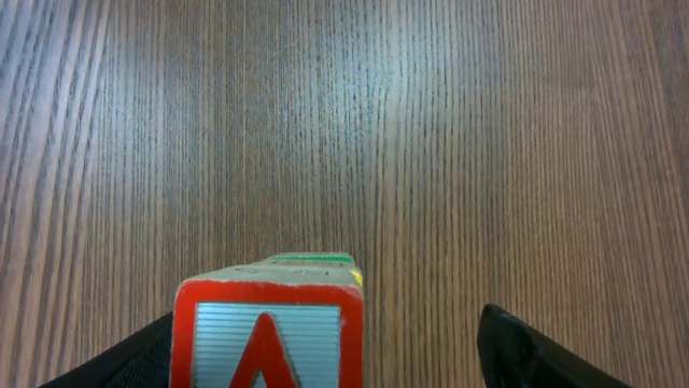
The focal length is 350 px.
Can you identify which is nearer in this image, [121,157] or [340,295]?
[340,295]

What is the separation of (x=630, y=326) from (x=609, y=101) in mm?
99

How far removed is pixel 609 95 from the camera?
0.521ft

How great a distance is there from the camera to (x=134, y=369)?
64 millimetres

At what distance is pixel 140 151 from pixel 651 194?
0.225 m

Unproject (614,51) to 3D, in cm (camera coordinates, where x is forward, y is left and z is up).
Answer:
(16.2, -12.8, 6.6)

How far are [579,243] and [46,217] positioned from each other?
8.88 inches

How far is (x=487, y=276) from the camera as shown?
147mm

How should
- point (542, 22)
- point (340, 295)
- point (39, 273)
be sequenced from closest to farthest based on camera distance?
point (340, 295) < point (39, 273) < point (542, 22)

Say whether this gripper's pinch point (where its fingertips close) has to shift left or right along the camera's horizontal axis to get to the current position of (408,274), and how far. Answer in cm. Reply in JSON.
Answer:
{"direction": "right", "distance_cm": 2.8}

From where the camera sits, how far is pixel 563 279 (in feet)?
0.485

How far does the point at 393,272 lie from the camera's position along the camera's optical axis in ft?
0.477

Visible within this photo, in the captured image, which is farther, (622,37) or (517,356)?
(622,37)

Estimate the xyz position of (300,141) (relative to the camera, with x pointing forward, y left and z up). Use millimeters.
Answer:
(151, 17, 22)

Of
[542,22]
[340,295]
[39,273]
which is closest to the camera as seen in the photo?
[340,295]

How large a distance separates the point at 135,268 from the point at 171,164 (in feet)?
0.149

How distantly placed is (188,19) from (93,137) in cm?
6.6

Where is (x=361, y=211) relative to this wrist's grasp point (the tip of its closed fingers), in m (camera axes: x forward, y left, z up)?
(0.053, -0.009, 0.027)

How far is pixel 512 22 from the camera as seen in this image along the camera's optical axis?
0.161 metres

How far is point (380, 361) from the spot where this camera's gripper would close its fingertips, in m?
0.060

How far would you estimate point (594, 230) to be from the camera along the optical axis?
151 mm

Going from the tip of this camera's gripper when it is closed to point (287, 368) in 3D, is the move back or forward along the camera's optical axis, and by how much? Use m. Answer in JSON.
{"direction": "back", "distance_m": 0.041}

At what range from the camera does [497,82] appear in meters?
0.158

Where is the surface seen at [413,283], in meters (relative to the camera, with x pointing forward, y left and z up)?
(0.145, -0.030, -0.038)

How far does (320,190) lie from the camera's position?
0.149 m

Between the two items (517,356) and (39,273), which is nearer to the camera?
(517,356)
